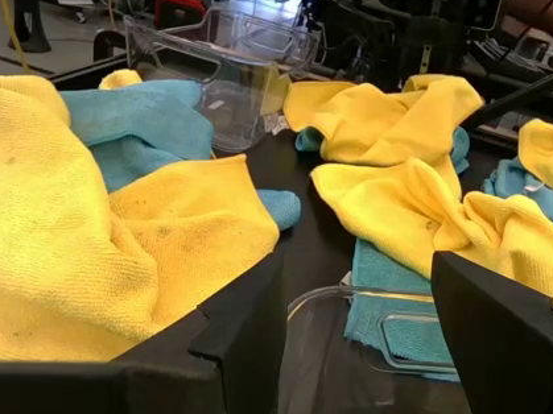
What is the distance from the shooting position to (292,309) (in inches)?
11.84

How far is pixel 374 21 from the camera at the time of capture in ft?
2.111

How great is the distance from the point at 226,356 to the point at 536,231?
0.301 m

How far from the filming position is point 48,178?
28.5cm

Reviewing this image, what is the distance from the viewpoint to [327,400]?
245 mm

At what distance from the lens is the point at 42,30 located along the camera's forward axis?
359.9cm

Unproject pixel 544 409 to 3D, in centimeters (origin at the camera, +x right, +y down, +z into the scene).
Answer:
(3.9, 3.0, 5.8)

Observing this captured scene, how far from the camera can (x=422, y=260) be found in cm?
35.3

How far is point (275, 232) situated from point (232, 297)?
26.2cm

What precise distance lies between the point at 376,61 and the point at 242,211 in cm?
43.7

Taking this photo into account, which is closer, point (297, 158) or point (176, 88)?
point (176, 88)

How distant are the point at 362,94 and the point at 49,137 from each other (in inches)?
13.97

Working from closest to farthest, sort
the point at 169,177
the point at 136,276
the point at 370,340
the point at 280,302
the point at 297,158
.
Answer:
the point at 280,302 < the point at 136,276 < the point at 370,340 < the point at 169,177 < the point at 297,158

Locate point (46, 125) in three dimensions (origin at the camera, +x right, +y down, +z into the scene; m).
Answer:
(-0.156, -0.055, 0.306)

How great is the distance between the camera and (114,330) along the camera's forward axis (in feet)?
0.749

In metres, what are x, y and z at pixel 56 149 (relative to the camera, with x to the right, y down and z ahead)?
(-0.146, -0.038, 0.300)

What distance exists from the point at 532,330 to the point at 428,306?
0.900 ft

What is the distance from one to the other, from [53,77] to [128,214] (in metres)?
0.316

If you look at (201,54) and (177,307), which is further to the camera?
(201,54)

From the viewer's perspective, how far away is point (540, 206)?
443mm

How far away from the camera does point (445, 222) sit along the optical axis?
1.192 feet

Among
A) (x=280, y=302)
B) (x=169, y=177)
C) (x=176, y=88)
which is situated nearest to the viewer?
(x=280, y=302)

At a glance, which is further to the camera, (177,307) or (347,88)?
(347,88)
